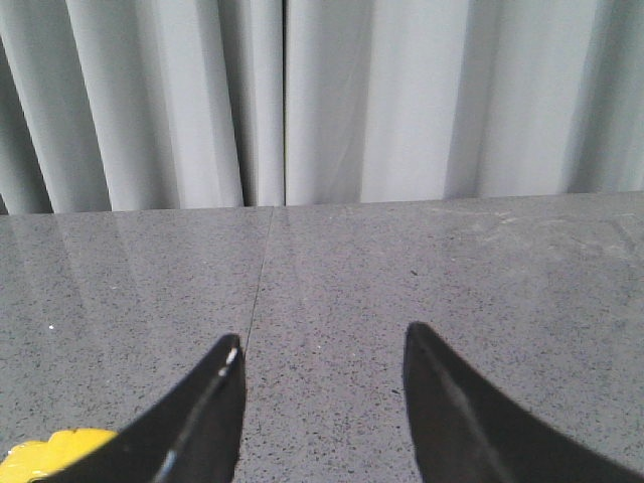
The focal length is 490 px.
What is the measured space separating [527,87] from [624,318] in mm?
331

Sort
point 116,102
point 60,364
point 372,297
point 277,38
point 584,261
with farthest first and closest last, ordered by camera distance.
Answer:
point 116,102 → point 277,38 → point 584,261 → point 372,297 → point 60,364

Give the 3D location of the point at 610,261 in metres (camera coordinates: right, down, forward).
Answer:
(0.315, 0.034, 0.542)

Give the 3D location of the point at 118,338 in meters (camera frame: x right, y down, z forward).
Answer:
(-0.185, 0.100, 0.459)

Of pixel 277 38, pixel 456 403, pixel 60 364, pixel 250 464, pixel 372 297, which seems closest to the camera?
pixel 456 403

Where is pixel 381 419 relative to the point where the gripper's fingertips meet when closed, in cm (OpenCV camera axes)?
(4.3, 10.6, 24.8)

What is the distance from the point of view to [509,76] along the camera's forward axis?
25.56 inches

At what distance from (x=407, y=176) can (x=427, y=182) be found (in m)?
0.029

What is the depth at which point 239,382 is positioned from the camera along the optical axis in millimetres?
102

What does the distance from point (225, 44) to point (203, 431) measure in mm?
617

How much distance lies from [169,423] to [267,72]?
58.5cm

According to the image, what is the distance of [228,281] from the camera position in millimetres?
536

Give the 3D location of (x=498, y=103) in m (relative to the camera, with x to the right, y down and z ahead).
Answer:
(0.240, -0.170, 0.668)

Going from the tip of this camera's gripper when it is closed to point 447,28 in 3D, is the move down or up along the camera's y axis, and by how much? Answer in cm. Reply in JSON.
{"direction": "up", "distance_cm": 27.3}

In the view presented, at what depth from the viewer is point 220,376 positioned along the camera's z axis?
90 millimetres

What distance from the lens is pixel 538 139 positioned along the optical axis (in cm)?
68.0

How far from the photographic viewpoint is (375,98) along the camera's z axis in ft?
2.143

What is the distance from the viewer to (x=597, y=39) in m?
0.613

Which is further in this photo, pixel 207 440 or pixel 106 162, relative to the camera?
pixel 106 162

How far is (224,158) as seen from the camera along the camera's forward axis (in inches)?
26.76

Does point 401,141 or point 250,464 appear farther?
point 401,141

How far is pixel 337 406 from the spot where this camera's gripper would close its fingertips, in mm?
280

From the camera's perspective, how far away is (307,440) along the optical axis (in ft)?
1.152

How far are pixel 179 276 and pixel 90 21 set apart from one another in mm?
330

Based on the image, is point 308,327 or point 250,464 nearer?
point 250,464

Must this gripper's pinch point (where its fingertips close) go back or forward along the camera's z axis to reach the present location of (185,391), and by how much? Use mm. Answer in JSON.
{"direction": "back", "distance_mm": 31}

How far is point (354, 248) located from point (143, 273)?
24.3cm
